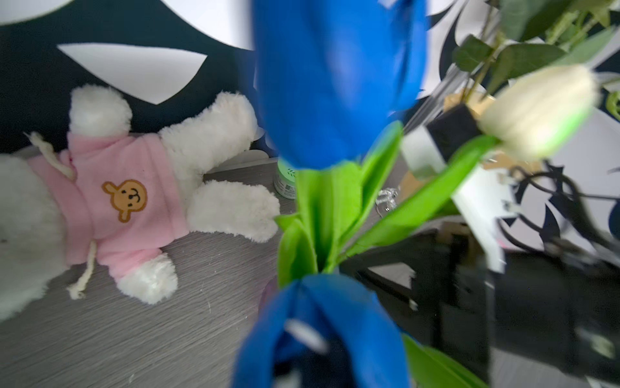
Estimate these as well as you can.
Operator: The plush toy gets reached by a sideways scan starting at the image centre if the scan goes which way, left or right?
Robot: Left
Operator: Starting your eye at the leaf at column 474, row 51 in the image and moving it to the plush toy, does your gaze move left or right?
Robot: Left
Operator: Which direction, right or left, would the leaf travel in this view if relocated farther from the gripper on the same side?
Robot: Right
